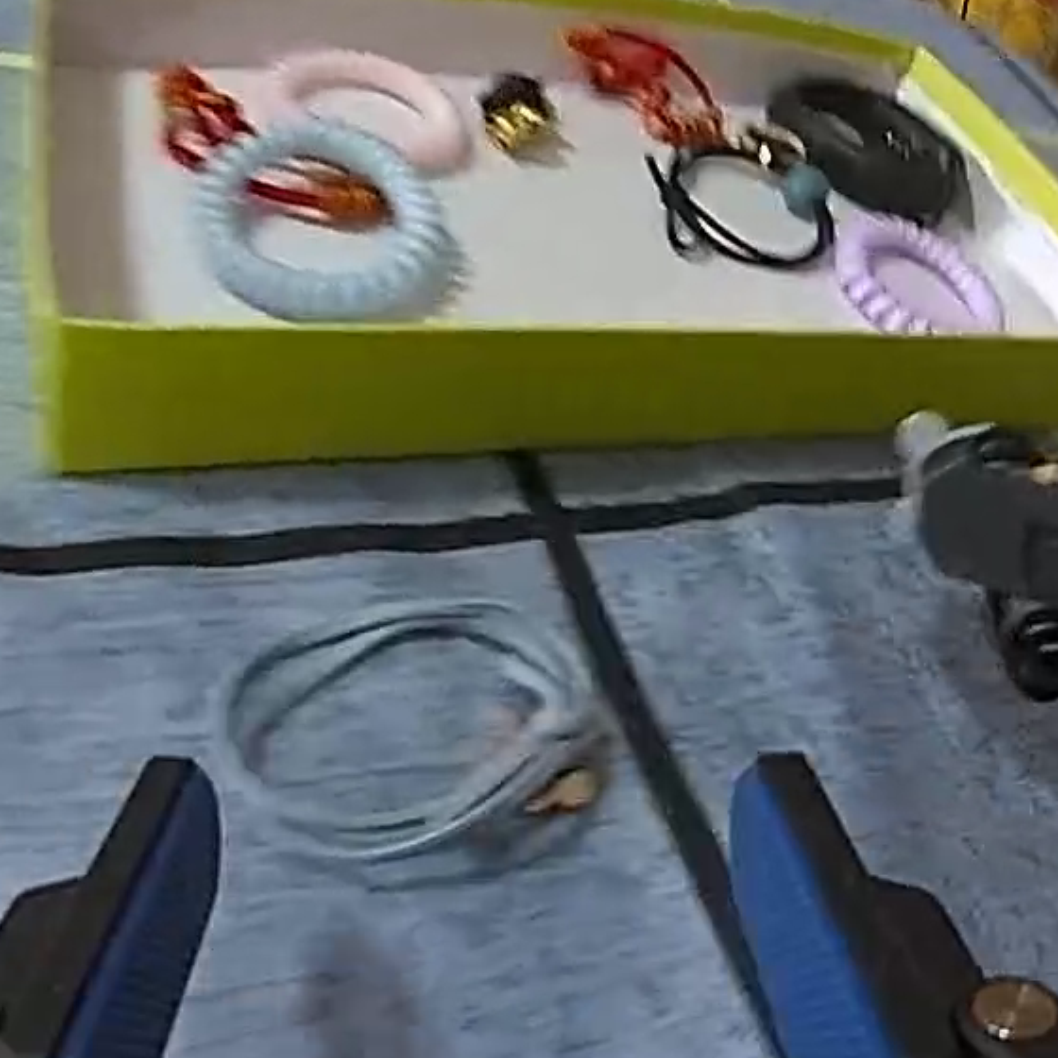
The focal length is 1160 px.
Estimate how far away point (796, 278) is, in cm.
28.7
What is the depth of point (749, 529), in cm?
22.2
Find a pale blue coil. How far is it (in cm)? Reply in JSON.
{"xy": [416, 261], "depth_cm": 23.6}
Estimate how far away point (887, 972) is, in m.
0.08
